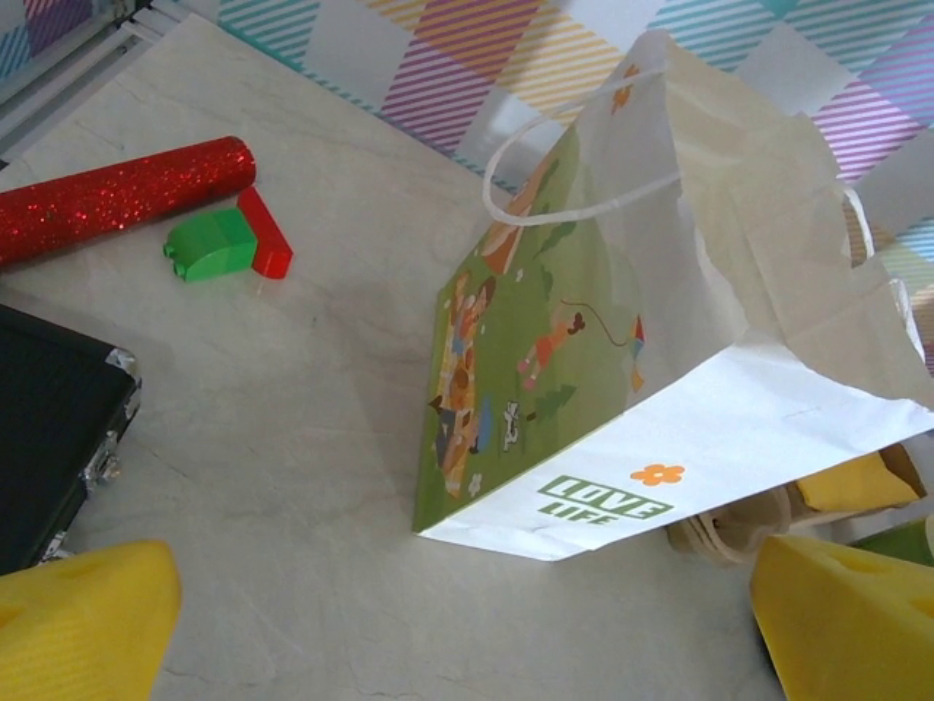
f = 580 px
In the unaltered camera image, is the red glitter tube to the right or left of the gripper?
left
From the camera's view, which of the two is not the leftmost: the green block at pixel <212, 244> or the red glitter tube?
the green block
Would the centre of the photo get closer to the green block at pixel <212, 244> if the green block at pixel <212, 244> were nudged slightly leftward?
no
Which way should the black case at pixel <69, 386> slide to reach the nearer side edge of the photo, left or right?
left
